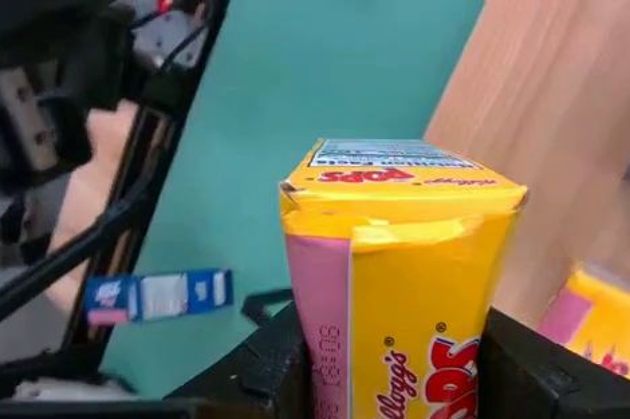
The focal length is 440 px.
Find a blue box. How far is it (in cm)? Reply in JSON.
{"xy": [128, 299], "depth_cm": 37.3}
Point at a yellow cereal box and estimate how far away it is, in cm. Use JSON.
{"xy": [606, 323], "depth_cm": 17.3}
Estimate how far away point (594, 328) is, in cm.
17.5
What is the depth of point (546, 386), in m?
0.061
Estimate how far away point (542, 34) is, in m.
0.296
